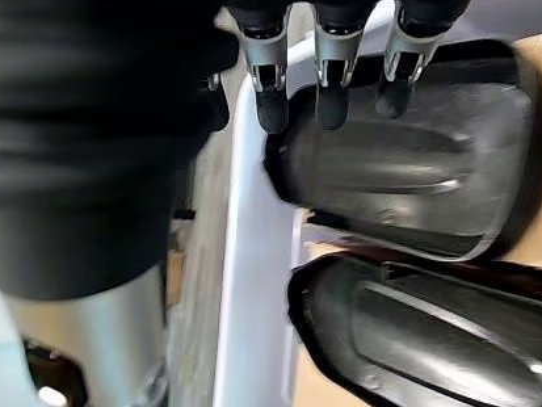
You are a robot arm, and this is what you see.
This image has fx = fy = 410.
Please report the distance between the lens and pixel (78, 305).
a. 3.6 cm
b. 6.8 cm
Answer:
b
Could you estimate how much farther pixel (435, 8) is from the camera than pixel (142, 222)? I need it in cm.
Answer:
2.4 cm
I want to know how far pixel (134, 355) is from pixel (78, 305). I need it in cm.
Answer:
1.6 cm
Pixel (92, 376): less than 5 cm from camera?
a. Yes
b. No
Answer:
b
